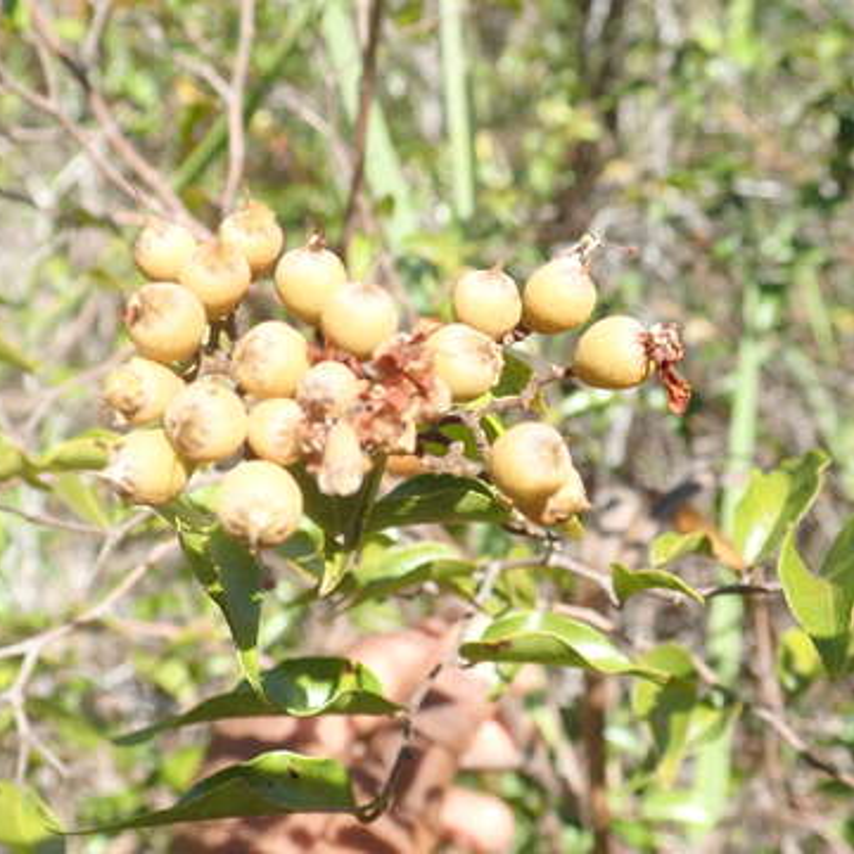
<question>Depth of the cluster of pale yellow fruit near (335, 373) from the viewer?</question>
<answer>17.3 centimetres</answer>
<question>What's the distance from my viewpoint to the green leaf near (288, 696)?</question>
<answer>19.7 centimetres</answer>
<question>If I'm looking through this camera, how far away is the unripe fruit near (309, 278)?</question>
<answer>18.6 centimetres</answer>
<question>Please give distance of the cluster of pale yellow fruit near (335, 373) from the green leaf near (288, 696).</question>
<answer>4.8 centimetres</answer>
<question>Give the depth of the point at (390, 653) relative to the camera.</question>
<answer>27.2 centimetres</answer>
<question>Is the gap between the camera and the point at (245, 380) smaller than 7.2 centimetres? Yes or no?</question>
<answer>No</answer>
